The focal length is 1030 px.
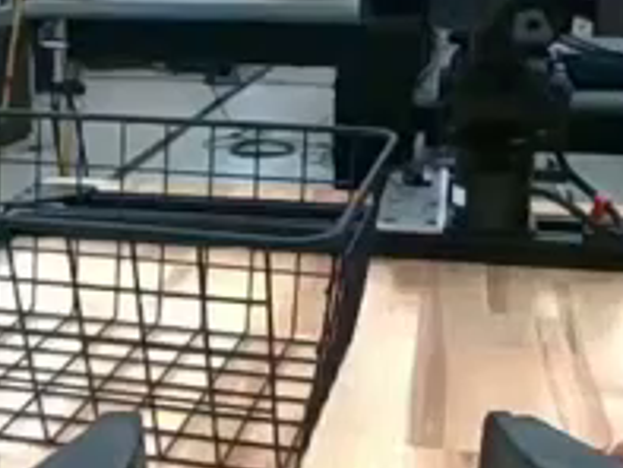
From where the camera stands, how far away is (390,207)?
80.8cm

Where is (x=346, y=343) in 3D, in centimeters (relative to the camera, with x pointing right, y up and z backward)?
(1.9, -6.3, -59.5)

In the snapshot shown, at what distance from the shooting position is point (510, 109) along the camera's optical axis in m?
0.710

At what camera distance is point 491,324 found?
0.640m

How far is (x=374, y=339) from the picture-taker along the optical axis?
0.613m

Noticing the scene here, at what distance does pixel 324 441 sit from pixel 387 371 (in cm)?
8.8

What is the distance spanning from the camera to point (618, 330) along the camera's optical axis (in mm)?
634

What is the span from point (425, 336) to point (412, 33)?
0.516 meters

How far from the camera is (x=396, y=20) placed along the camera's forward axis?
576mm

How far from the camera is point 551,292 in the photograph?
0.697 metres

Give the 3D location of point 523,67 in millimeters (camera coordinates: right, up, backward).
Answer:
(139, 110, -704)

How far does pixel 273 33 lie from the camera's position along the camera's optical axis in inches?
42.75

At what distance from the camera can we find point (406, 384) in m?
0.557

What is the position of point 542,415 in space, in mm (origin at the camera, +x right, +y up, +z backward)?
(115, -92, -526)
